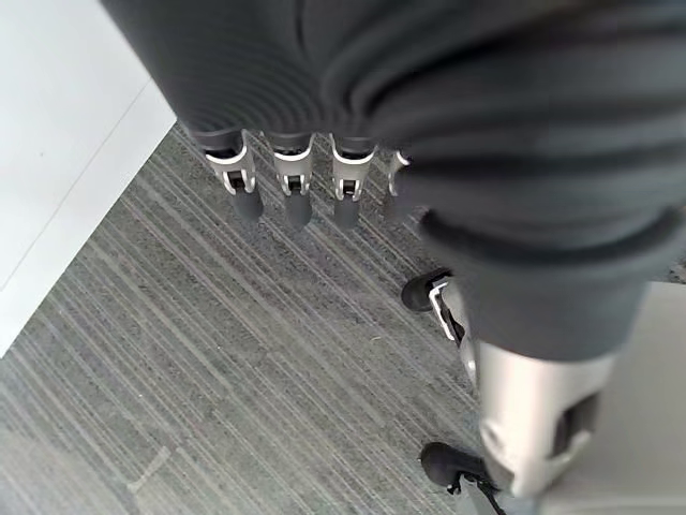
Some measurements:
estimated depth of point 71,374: 72 centimetres
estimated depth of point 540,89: 5 centimetres
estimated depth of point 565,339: 8 centimetres
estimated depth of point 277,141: 15 centimetres
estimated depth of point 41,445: 75 centimetres
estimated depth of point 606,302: 7 centimetres
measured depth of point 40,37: 38 centimetres
